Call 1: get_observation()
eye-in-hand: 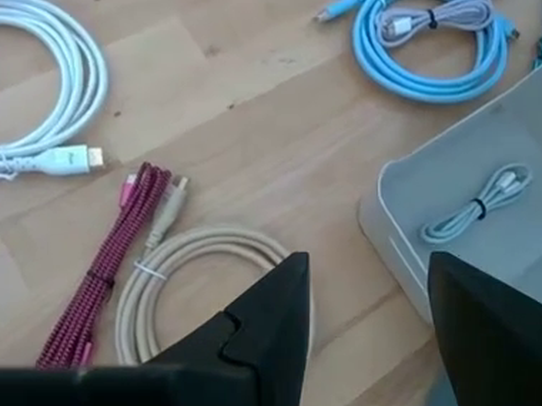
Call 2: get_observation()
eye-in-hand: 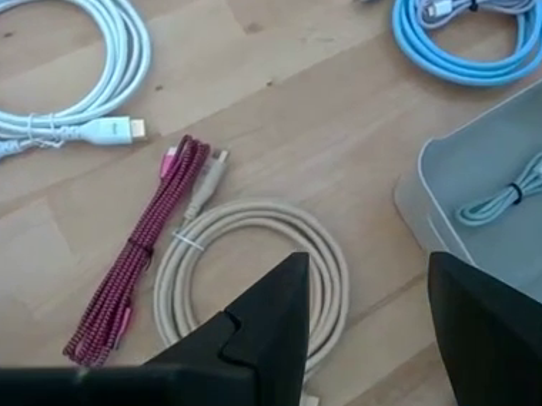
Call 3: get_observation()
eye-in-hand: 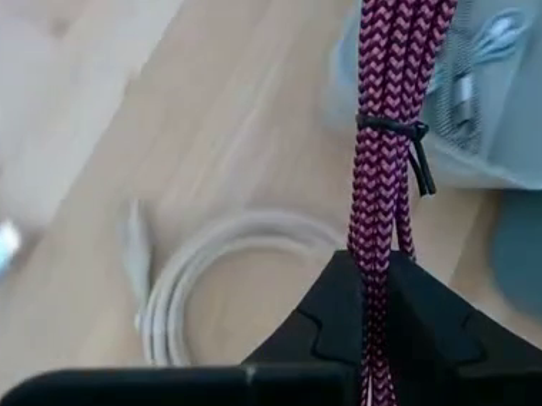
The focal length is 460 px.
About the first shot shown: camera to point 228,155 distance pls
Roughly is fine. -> 0.37 meters
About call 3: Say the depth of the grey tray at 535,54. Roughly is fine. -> 0.30 meters
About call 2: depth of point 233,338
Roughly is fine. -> 0.07 meters
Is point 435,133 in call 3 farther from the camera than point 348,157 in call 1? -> No
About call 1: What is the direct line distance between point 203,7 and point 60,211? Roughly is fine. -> 0.20 meters
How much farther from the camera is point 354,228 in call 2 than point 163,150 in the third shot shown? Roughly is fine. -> 0.07 meters
